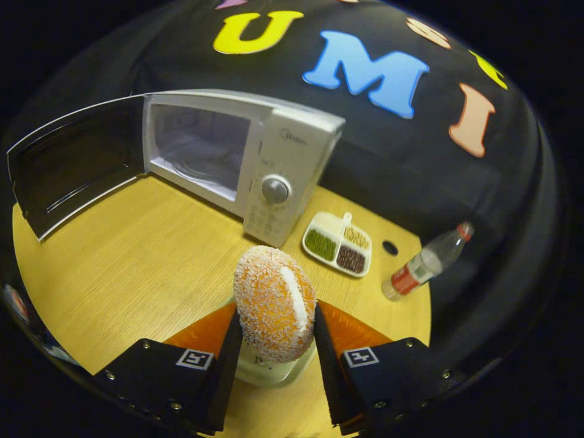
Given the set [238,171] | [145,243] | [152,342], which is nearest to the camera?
[152,342]

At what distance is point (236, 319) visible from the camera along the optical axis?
0.11 meters

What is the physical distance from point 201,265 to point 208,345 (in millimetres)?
234

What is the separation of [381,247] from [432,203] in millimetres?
267

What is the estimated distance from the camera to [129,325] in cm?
15.3

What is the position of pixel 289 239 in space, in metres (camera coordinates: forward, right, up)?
(0.398, -0.004, -0.047)

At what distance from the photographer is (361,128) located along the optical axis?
0.47m

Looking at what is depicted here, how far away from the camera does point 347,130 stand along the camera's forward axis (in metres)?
0.49

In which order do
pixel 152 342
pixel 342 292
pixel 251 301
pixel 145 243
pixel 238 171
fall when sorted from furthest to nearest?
pixel 238 171 > pixel 342 292 > pixel 145 243 > pixel 251 301 > pixel 152 342

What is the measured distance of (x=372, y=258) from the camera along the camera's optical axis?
42.7cm

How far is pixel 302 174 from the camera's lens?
0.24m

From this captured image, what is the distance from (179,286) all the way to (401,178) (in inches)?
24.48

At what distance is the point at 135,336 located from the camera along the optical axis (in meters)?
0.14

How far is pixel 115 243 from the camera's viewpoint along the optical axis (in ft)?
0.77

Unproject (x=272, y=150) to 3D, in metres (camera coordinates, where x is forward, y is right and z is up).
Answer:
(0.233, -0.024, 0.099)

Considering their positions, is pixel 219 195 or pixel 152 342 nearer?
pixel 152 342

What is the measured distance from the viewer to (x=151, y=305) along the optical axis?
0.640ft

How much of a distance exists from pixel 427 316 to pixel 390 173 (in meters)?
0.46

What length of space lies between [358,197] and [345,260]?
0.938 feet

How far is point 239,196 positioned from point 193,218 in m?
0.11

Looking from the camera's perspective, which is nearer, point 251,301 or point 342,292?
point 251,301

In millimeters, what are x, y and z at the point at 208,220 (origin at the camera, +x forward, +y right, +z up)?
(361, -165, -3)
